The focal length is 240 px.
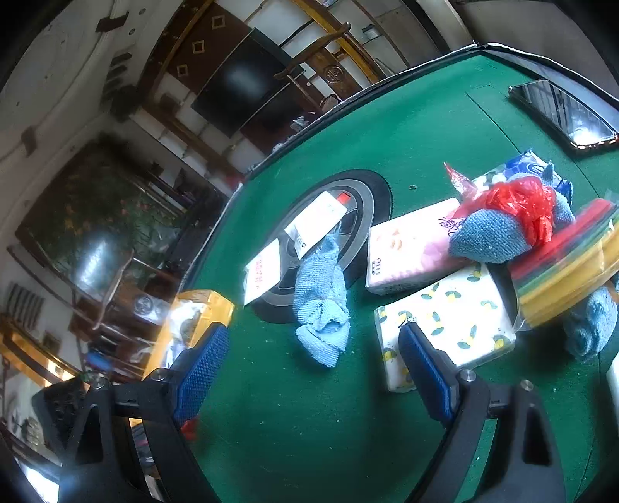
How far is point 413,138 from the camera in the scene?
25.5 centimetres

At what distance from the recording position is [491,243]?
90 mm

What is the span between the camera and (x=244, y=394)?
208mm

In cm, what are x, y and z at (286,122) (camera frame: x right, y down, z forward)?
(-26.7, -155.1, 236.0)

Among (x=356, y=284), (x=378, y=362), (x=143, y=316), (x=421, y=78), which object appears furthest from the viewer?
(x=143, y=316)

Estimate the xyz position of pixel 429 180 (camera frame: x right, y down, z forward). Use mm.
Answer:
(114, -78, 201)

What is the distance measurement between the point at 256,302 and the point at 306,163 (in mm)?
305

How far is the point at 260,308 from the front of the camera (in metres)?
0.274

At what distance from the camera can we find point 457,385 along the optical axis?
2.43 inches

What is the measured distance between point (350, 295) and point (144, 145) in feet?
12.749

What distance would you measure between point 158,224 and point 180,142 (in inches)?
48.45

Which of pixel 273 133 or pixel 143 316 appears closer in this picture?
pixel 143 316

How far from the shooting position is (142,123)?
2342 millimetres

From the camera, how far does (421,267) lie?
13.1 centimetres

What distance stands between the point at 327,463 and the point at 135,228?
11.976 feet

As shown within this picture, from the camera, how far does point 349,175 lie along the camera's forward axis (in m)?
0.306

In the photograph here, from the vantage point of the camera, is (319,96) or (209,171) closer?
(319,96)
